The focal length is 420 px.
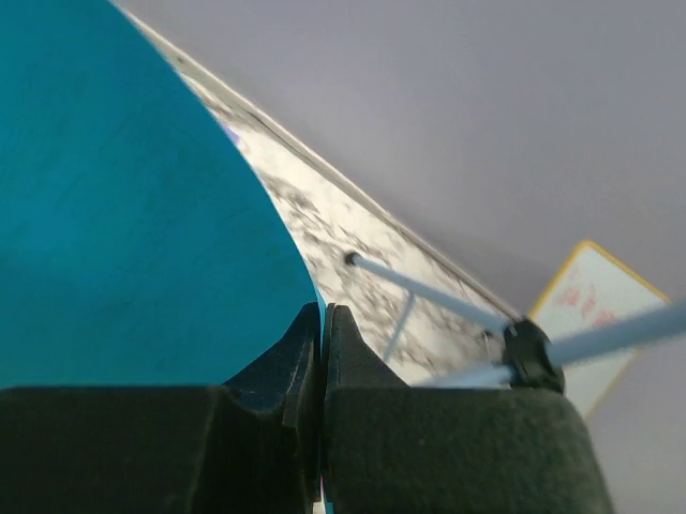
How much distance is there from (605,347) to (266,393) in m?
0.257

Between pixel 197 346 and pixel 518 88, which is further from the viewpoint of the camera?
pixel 518 88

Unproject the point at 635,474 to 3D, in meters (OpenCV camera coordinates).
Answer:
(0.510, 0.376, 0.734)

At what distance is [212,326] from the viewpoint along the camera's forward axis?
0.128m

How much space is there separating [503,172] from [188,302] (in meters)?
0.592

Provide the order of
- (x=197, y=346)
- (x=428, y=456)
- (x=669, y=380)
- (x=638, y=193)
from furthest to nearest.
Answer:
(x=669, y=380), (x=638, y=193), (x=197, y=346), (x=428, y=456)

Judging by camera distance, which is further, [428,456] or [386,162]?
[386,162]

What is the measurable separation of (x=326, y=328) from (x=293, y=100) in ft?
1.770

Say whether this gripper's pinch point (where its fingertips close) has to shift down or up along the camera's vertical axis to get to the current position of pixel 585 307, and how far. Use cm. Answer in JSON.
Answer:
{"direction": "down", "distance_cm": 4.7}

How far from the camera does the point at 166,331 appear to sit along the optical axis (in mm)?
128

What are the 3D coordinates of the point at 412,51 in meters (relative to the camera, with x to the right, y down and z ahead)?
(0.081, -0.259, 0.514)

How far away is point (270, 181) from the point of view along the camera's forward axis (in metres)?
0.555

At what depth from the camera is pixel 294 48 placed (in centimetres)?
53.7

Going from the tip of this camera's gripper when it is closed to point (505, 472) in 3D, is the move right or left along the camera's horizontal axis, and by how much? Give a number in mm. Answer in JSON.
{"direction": "right", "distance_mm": 18}

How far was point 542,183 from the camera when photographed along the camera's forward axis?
629 mm

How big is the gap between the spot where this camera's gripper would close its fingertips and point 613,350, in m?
0.207

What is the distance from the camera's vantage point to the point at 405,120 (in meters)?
0.589

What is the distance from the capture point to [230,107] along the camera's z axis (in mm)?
569

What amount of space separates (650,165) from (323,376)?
2.168ft

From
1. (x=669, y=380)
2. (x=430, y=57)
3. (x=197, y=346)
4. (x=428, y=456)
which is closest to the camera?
(x=428, y=456)

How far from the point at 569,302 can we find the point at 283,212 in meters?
0.412

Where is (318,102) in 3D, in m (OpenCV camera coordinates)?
(-0.039, -0.225, 0.589)

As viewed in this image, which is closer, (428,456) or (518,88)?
(428,456)

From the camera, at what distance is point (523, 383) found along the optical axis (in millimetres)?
269

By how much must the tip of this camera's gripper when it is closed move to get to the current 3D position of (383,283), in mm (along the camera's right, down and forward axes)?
(61, 12, 471)

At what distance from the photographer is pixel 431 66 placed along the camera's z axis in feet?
1.718

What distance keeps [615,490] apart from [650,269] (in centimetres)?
40.1
